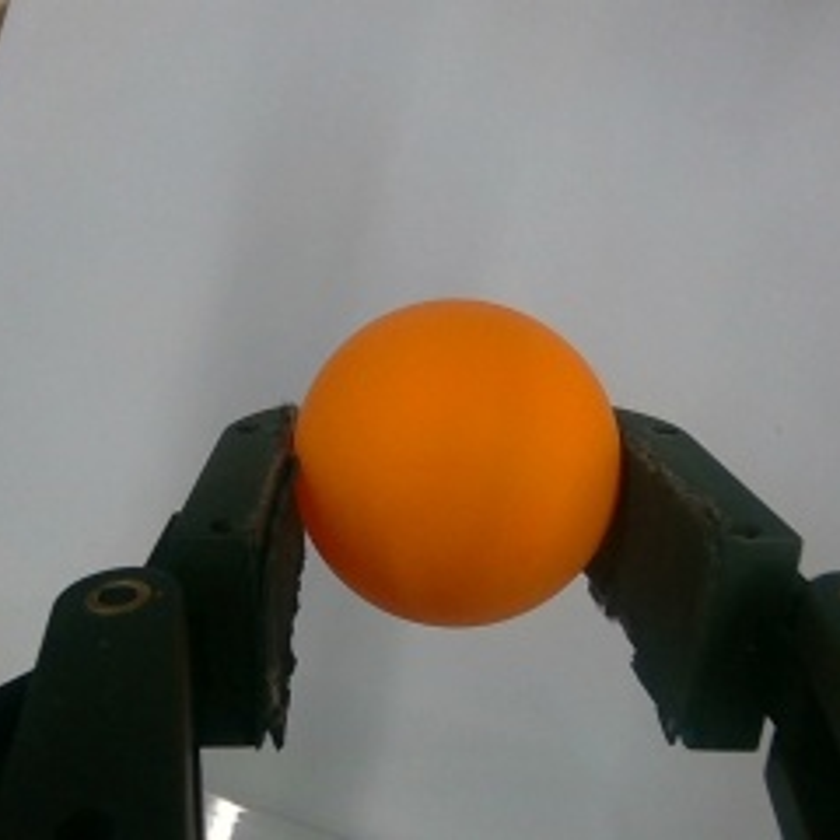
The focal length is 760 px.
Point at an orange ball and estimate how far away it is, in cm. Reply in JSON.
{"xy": [456, 432], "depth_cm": 7.4}
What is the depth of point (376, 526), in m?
0.077
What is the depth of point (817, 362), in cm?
26.3
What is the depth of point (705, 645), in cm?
6.5
